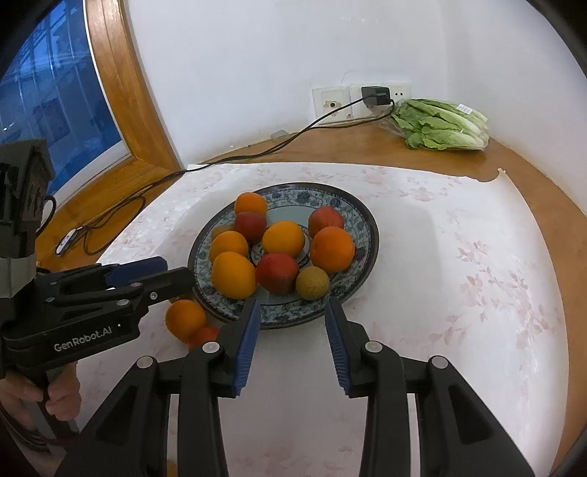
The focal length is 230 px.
Estimate how far from the lens the spot at column 140, row 85 is. Answer: around 288 millimetres
Let me know the depth of the spot at column 337, row 138. Answer: around 406 millimetres
camera-to-spot at column 291, row 215 minus camera-to-spot at column 408, row 254? Answer: around 59 millimetres
Is it the spot at column 287, row 211 or the spot at column 305, row 422 that's closer to the camera? Answer: the spot at column 305, row 422
the depth at the spot at column 269, row 61? Answer: around 353 millimetres
how far away is the spot at column 337, row 138 from the spot at column 140, row 85 Answer: around 431 millimetres
